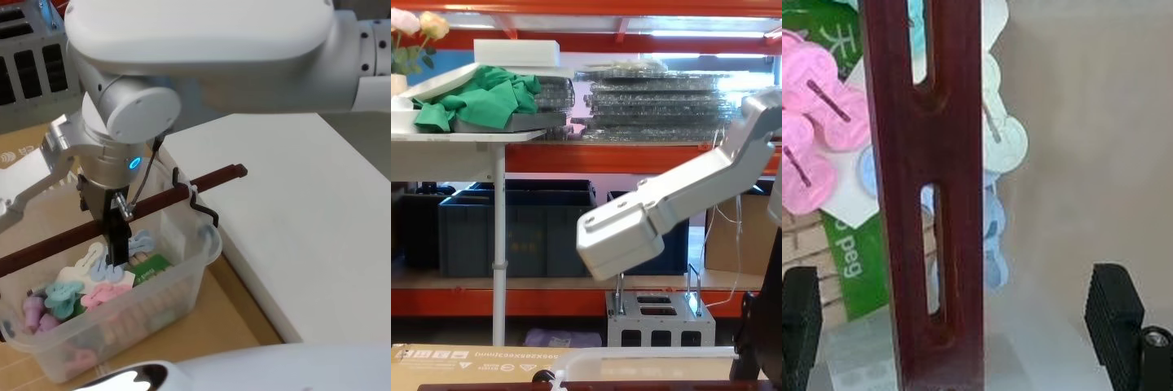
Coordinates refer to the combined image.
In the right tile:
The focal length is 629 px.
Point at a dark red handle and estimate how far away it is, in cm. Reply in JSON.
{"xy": [915, 125], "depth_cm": 10.7}
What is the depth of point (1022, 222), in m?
0.338
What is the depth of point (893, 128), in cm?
10.7
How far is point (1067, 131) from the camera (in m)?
0.316
